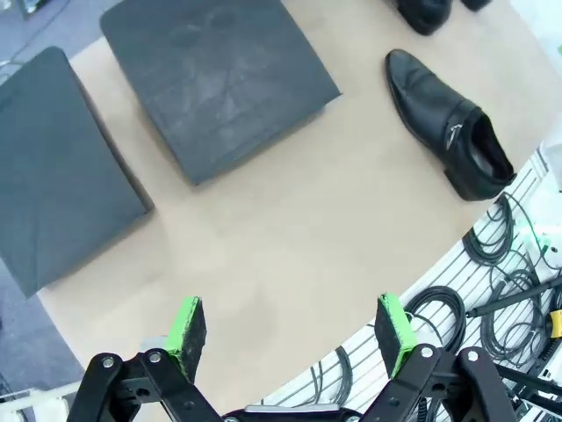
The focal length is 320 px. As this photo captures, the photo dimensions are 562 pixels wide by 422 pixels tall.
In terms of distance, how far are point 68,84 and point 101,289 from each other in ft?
0.878

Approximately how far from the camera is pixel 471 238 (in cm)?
59.8

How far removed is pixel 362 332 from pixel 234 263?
0.311 metres

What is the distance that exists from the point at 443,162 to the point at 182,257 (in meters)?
0.402

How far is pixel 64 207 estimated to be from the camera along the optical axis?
308 millimetres

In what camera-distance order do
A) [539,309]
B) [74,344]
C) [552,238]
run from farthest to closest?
1. [539,309]
2. [552,238]
3. [74,344]

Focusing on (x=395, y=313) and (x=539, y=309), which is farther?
(x=539, y=309)

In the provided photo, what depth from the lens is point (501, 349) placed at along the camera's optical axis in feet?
1.938

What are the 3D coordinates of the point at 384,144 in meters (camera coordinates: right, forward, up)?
(0.152, 0.444, 0.101)

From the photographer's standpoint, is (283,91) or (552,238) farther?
(552,238)

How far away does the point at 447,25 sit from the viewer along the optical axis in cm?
49.0

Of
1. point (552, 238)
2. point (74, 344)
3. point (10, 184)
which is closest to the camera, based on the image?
point (10, 184)

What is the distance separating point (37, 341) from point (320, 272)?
4.922 feet

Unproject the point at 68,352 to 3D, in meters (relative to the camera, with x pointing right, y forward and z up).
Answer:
(-0.975, 1.128, -0.642)

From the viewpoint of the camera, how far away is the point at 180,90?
0.329 metres

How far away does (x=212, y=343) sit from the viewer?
38.9cm

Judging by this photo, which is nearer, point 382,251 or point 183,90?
point 183,90

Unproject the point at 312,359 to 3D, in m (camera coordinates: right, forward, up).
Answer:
(0.043, 0.402, -0.199)

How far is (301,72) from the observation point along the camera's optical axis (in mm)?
362

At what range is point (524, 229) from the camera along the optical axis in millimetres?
625

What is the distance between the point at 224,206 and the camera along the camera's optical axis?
0.407 metres

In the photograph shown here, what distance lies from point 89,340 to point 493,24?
99.0 cm

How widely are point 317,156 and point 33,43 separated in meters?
1.836
